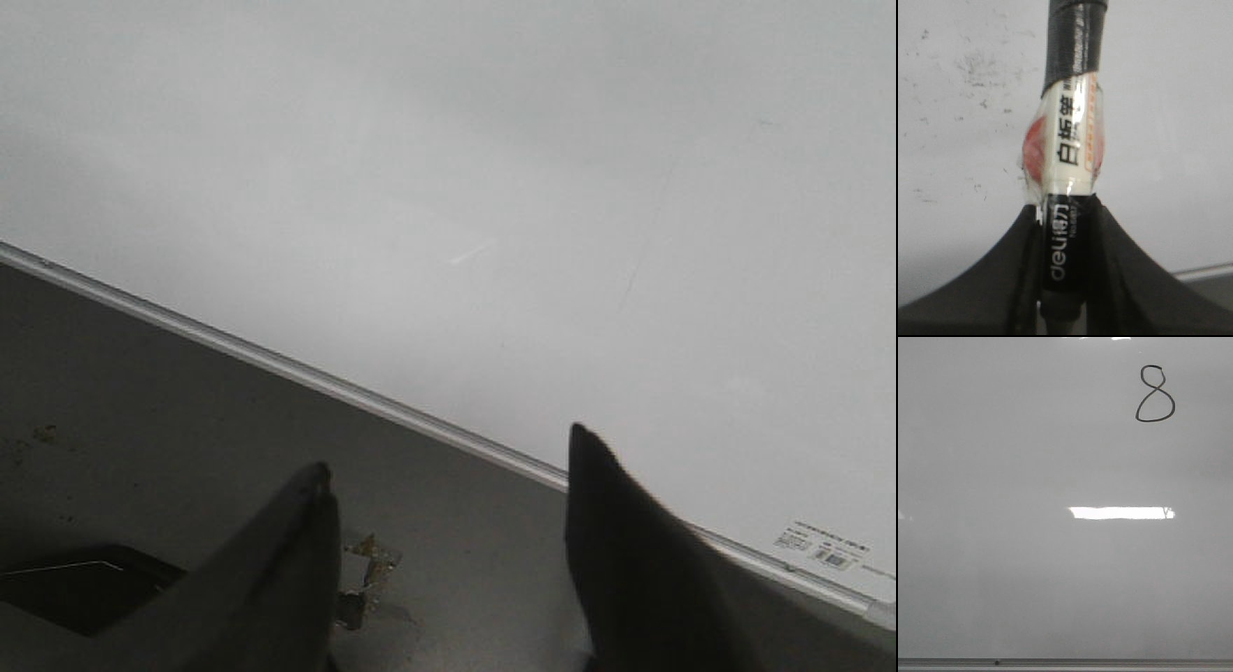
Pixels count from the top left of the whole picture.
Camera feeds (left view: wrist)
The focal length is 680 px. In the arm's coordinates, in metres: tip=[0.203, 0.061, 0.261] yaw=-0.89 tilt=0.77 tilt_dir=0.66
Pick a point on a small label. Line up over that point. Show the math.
Small label: pixel (814, 551)
Where the gripper would land: (445, 607)
Offset right in the picture ≈ 0.210 m
Offset up in the picture ≈ 0.014 m
Picture right, in the arm's axes = (cos(yaw), sin(yaw)) = (cos(-0.89), sin(-0.89)) = (0.629, -0.777)
Picture up, in the arm's axes = (-sin(yaw), cos(yaw)) = (0.777, 0.629)
Move = offset right * picture right + offset up * picture up = 0.210 * (0.629, -0.777) + 0.014 * (0.777, 0.629) = (0.143, -0.154) m
Goal = tip + move = (0.203, 0.061) + (0.143, -0.154) = (0.346, -0.093) m
Distance to move = sqrt(0.143^2 + (-0.154)^2) = 0.210 m
Already lined up (within 0.02 m)? 0.210 >= 0.02, so no
